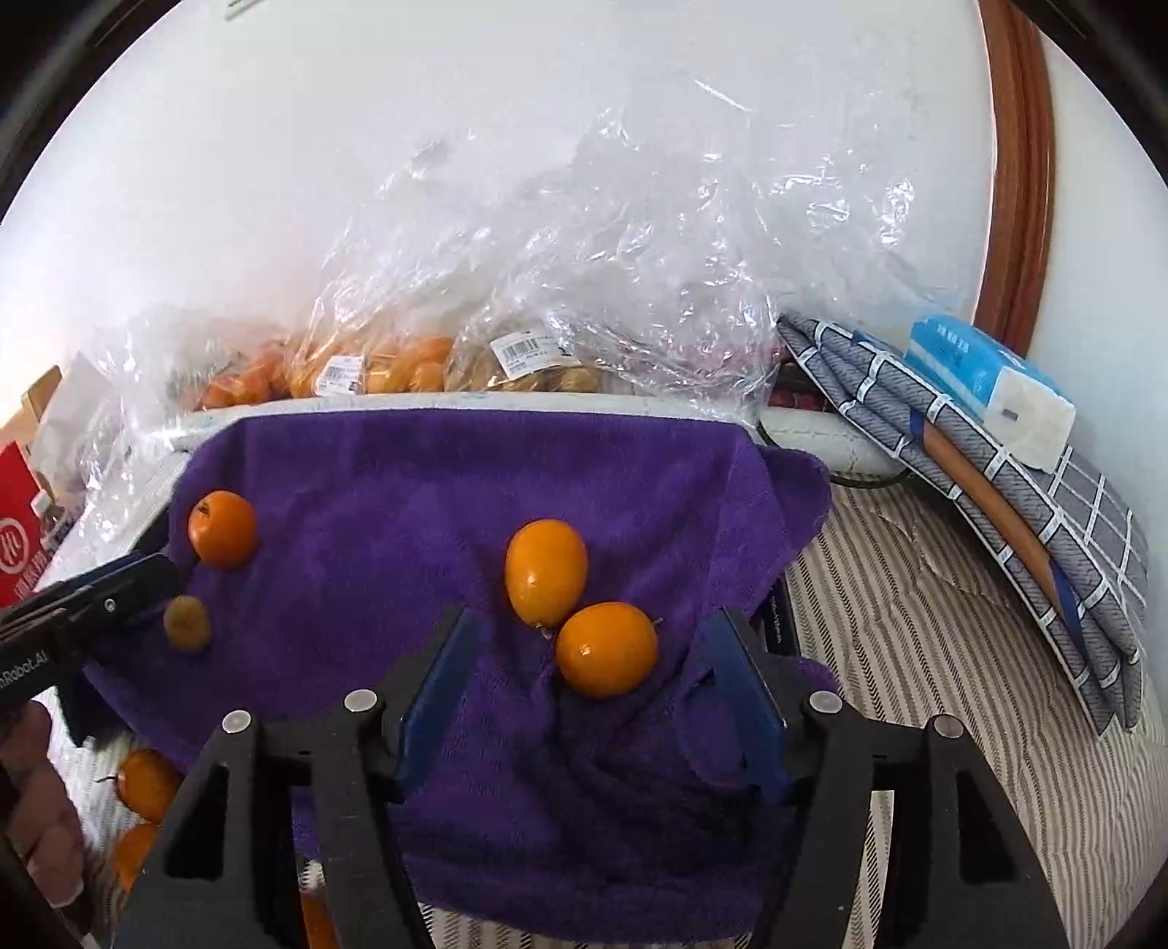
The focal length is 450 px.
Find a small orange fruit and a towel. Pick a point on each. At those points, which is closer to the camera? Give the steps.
Small orange fruit: pixel (545, 571), depth ≈ 15.8 cm
Towel: pixel (561, 815), depth ≈ 11.0 cm
Comparison: 11.0 < 15.8
Answer: towel
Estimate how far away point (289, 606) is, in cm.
16.8
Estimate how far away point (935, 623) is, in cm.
15.9
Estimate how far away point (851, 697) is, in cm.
14.0
